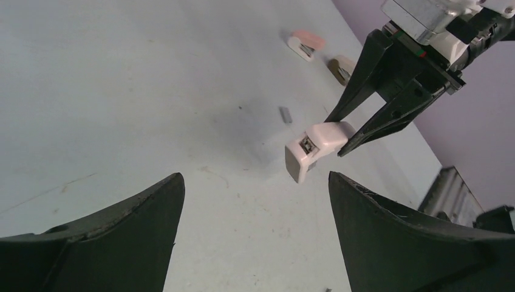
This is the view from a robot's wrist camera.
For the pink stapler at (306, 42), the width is fifty-six millimetres.
